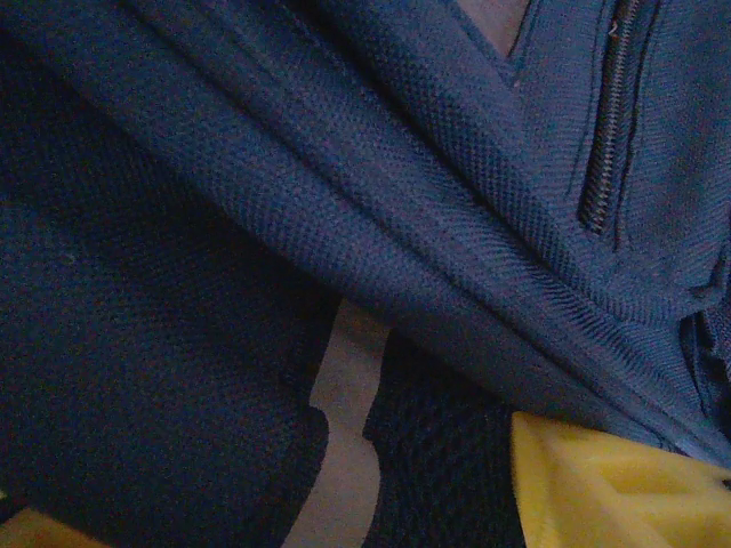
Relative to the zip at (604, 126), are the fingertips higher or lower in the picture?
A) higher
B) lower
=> B
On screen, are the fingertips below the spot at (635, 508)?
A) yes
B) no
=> B
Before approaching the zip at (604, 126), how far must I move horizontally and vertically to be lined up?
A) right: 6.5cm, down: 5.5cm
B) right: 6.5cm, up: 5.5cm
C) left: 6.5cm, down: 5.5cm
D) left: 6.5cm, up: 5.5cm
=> B
